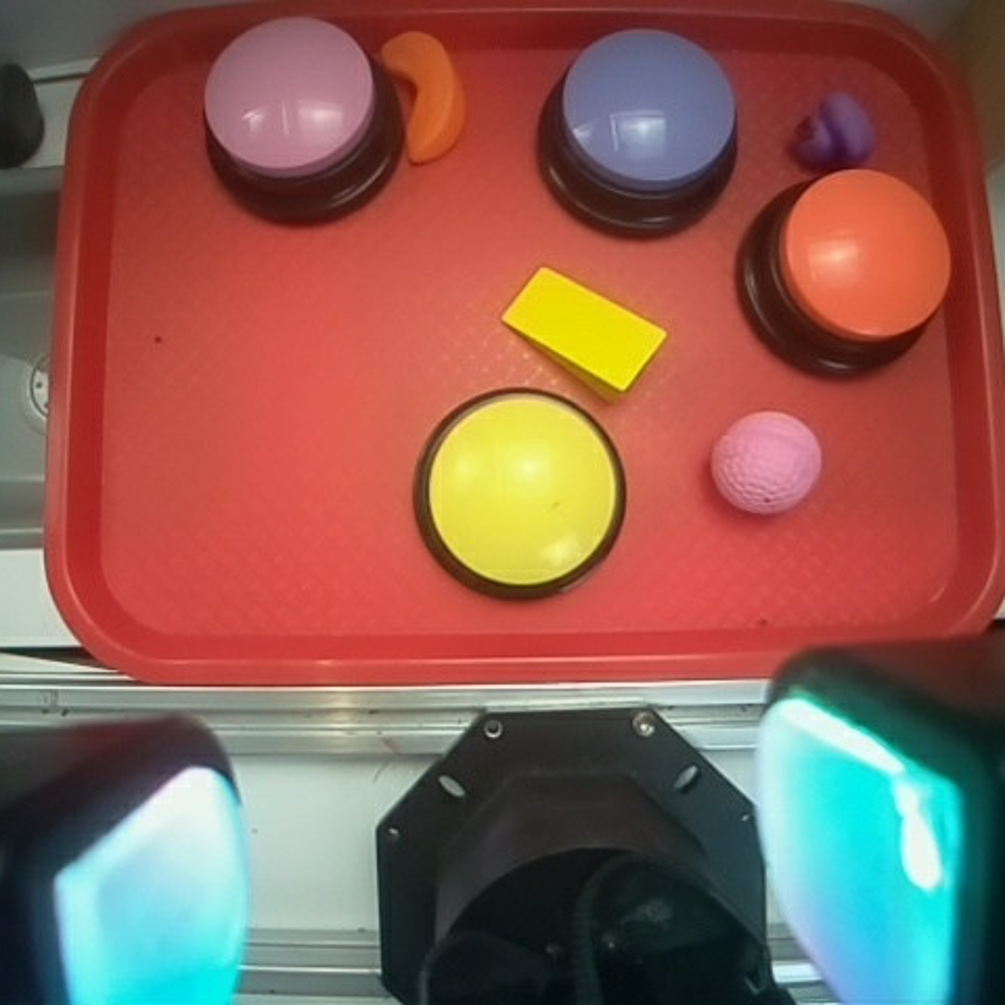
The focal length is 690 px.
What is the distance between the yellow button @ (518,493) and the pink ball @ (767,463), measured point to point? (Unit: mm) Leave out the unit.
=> 93
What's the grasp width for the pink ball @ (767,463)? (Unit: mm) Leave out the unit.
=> 40
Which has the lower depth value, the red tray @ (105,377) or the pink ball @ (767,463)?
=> pink ball
